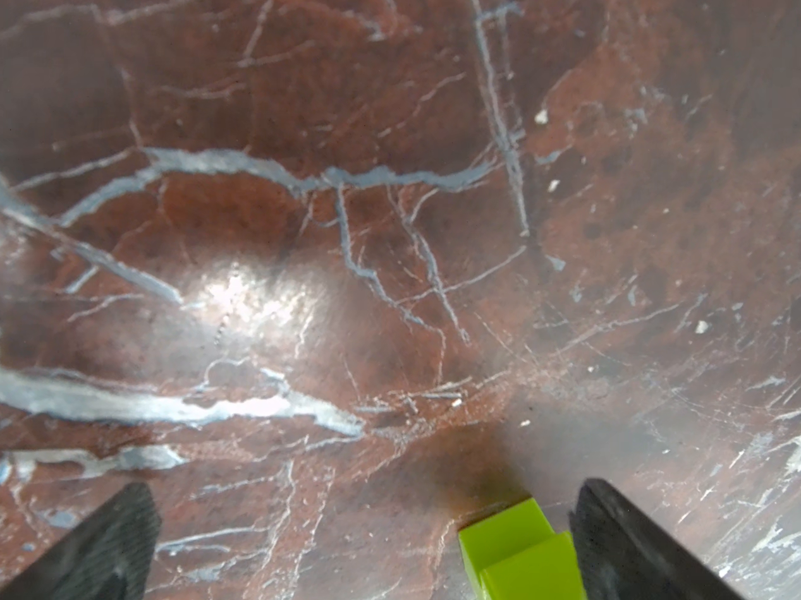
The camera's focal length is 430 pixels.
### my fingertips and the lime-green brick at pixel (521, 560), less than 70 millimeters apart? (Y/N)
N.

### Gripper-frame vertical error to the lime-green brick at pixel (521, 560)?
Down 64 millimeters.

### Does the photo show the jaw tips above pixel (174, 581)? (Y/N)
Y.

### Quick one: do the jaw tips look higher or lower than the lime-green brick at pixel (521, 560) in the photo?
Higher.

